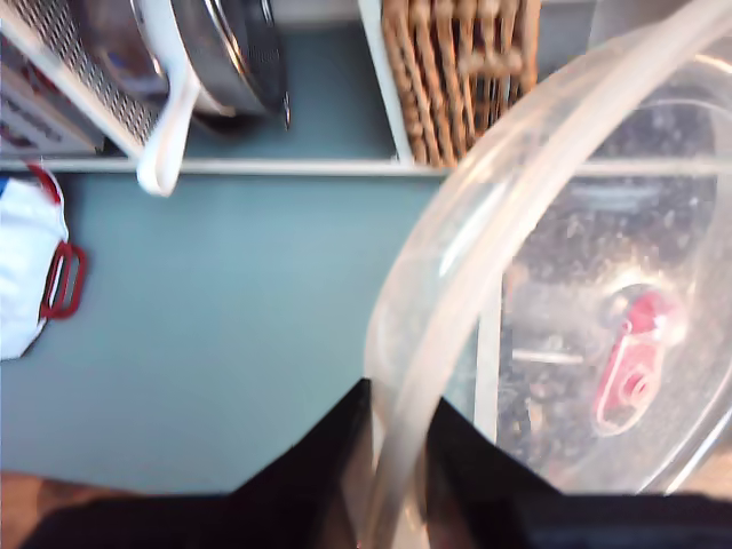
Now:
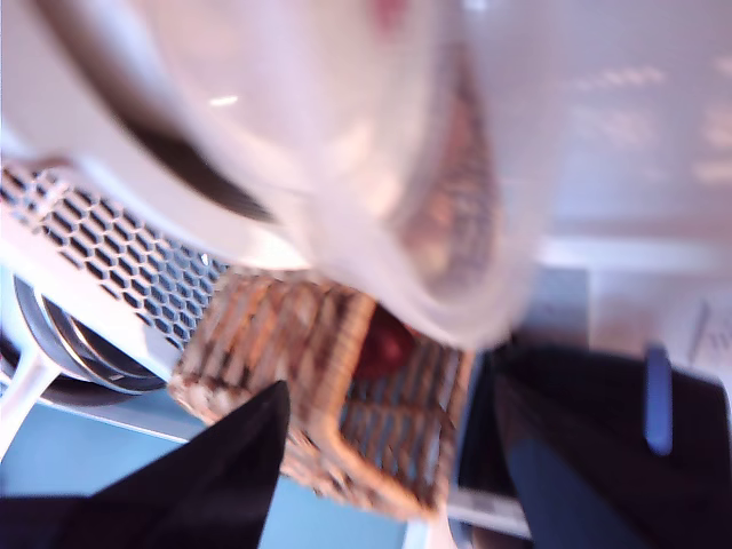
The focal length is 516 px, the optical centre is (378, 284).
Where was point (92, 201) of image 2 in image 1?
out of view
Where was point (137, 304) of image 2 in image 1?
out of view
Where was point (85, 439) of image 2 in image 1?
[154, 206]
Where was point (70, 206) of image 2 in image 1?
out of view
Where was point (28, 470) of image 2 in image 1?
[94, 237]
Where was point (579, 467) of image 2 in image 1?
on the gripper
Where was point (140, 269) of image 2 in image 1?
out of view
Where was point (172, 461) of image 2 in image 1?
on the gripper
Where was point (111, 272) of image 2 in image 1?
out of view
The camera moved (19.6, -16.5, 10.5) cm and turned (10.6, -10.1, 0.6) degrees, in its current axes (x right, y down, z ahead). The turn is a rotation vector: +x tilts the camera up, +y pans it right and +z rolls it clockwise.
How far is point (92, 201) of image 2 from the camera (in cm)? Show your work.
Match in image 1: out of view, so can't triangulate
Depth by eye: about 26.3 cm
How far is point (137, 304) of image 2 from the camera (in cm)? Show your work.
Match in image 1: out of view, so can't triangulate
Depth by eye: about 28.6 cm
